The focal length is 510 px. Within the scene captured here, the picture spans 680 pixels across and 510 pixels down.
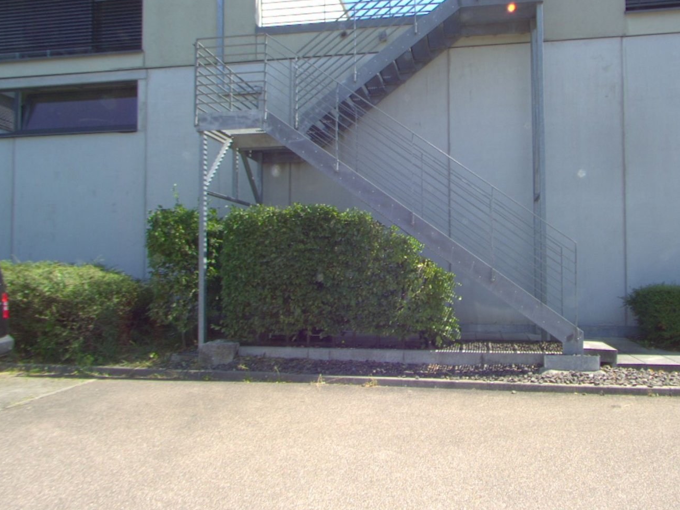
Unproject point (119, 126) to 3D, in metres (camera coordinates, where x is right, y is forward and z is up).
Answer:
(-4.29, 10.49, 2.42)

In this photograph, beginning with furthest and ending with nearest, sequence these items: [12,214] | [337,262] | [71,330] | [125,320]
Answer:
1. [12,214]
2. [125,320]
3. [71,330]
4. [337,262]

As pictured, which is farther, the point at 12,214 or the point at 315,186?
the point at 12,214

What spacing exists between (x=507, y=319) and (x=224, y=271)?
4.62 meters

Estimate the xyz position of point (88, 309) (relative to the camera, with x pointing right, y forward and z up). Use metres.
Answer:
(-3.50, 7.58, -0.73)

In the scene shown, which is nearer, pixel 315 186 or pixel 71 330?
pixel 71 330

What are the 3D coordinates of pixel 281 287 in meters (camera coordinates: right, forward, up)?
(-0.80, 7.24, -0.43)

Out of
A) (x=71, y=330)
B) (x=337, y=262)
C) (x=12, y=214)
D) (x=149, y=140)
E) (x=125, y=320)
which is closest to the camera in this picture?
(x=337, y=262)

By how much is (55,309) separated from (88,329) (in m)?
0.56

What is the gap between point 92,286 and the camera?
25.1 ft

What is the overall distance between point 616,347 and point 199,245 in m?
6.39

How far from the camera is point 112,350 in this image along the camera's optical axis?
290 inches

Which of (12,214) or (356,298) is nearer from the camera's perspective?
(356,298)

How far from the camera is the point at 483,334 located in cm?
828

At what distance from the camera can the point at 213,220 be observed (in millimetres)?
8274

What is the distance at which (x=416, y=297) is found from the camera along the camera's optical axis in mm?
6620

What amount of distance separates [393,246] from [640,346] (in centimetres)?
405

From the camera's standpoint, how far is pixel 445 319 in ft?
21.6

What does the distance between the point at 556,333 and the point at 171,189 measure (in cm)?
734

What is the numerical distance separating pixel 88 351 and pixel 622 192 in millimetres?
8427

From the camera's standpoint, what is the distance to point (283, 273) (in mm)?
6929

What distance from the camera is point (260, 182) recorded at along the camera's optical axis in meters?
9.40

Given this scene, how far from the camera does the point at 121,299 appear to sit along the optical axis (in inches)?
311
